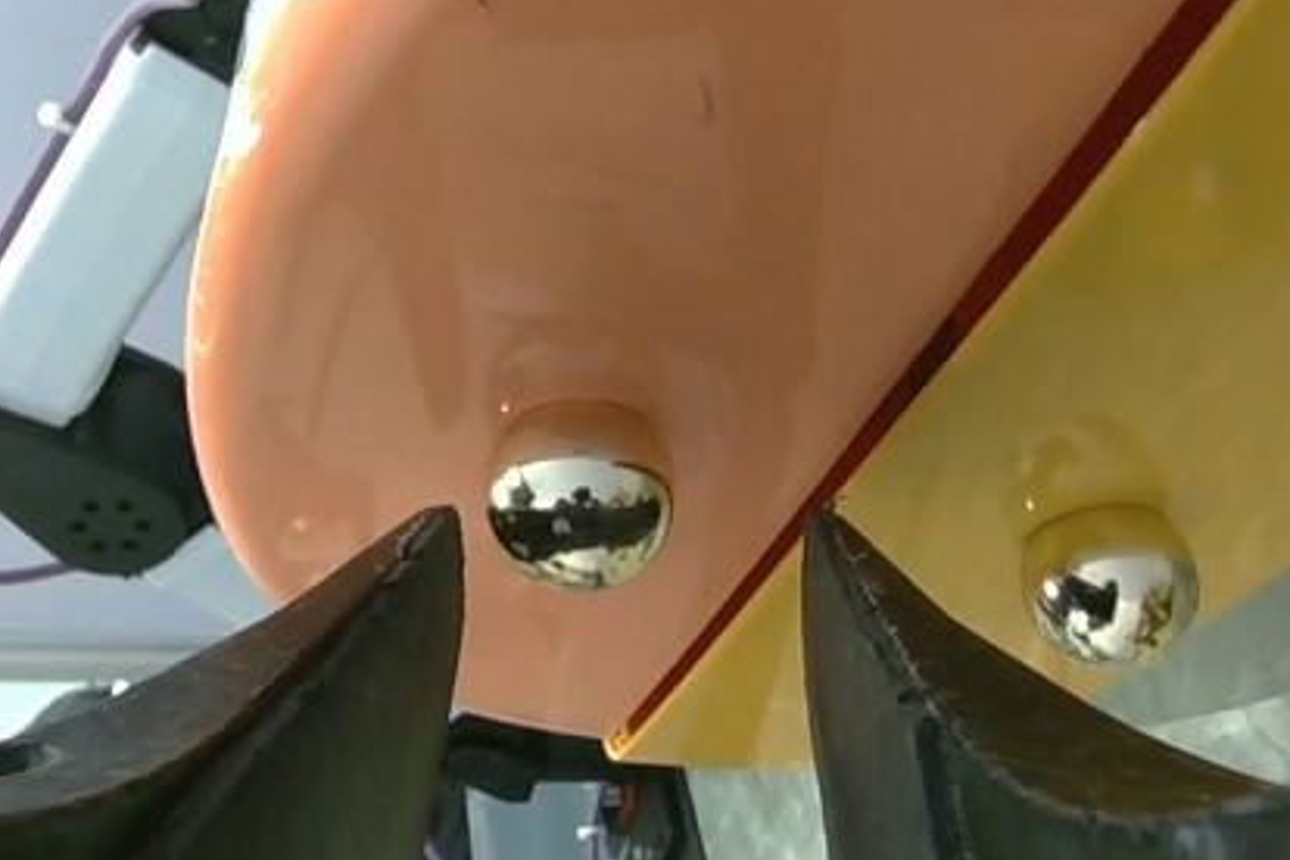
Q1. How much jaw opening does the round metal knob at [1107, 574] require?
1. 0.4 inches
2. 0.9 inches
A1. 2

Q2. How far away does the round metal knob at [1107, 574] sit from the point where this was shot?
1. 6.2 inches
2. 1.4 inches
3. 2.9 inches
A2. 1

